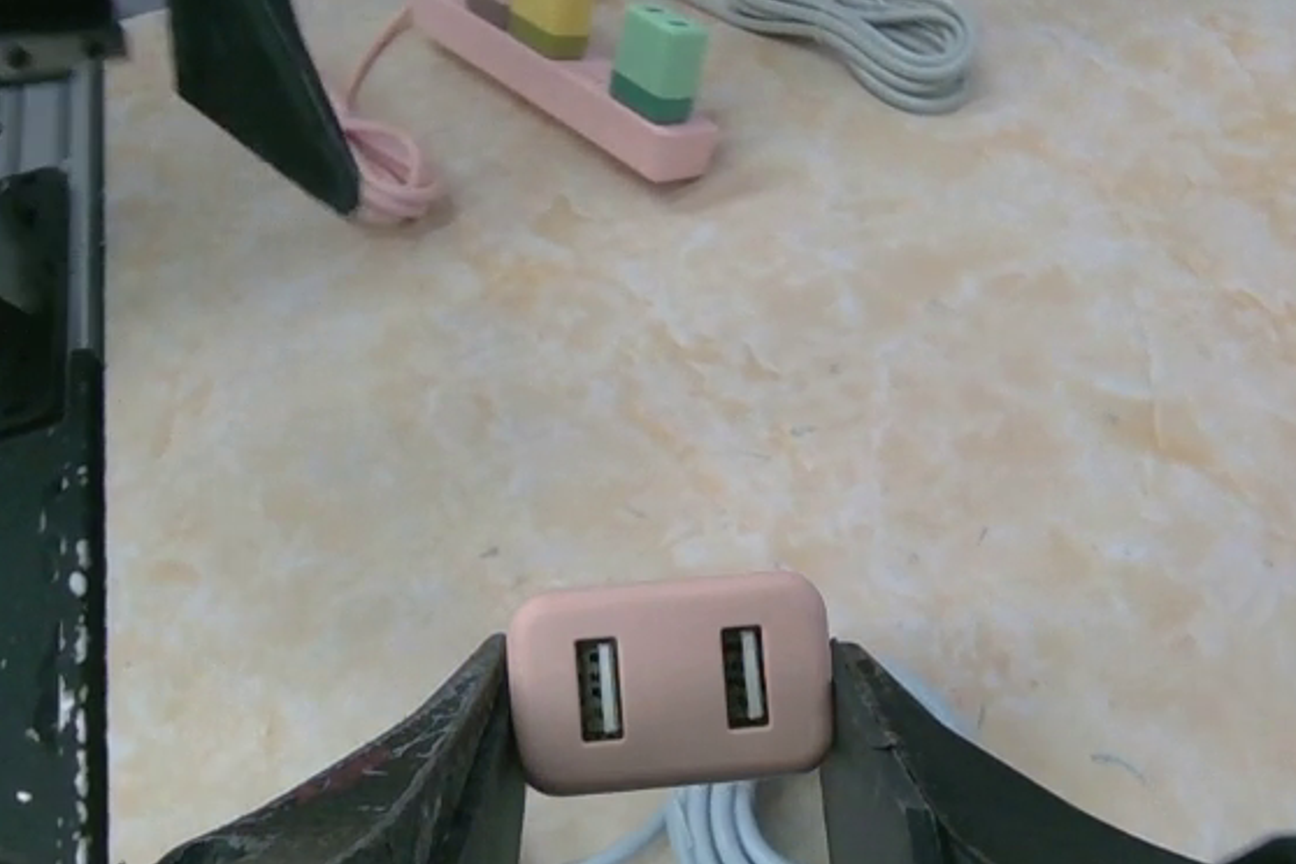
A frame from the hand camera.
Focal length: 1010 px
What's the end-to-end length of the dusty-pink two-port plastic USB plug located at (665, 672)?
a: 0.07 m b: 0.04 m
b
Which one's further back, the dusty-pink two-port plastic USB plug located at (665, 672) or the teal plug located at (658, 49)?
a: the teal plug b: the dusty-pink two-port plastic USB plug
a
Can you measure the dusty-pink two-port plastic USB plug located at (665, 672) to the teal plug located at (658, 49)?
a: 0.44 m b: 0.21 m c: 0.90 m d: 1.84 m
a
